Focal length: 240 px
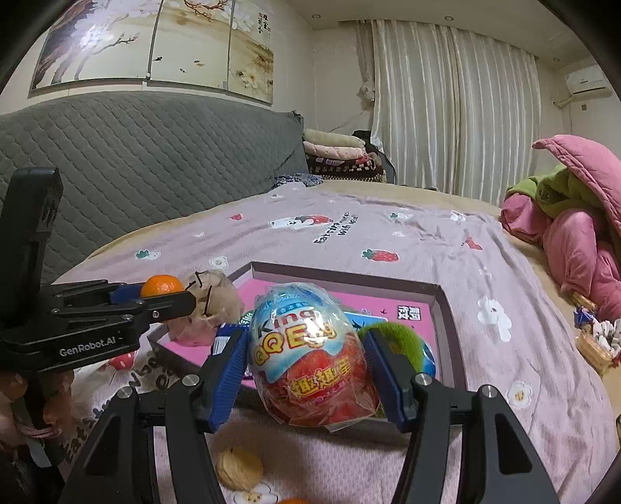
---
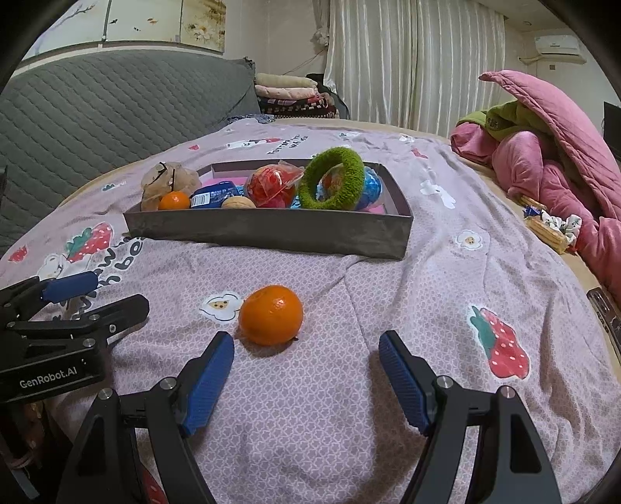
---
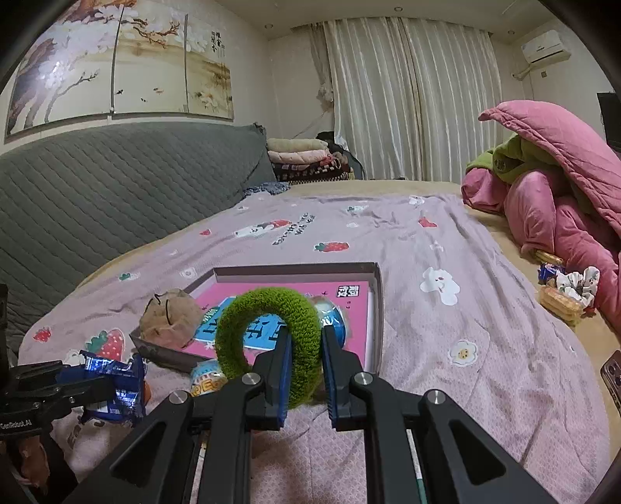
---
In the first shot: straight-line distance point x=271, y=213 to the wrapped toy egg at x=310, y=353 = 67 cm.
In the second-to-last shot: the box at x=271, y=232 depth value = 19 cm.
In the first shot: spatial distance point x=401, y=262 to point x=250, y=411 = 38 cm.
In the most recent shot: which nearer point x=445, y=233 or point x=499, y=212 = Point x=445, y=233.
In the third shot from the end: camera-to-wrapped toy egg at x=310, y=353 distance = 9 cm.
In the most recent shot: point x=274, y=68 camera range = 216 cm.
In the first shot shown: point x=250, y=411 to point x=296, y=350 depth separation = 8 cm.
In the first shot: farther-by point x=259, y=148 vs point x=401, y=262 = 80 cm.
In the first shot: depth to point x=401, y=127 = 213 cm.
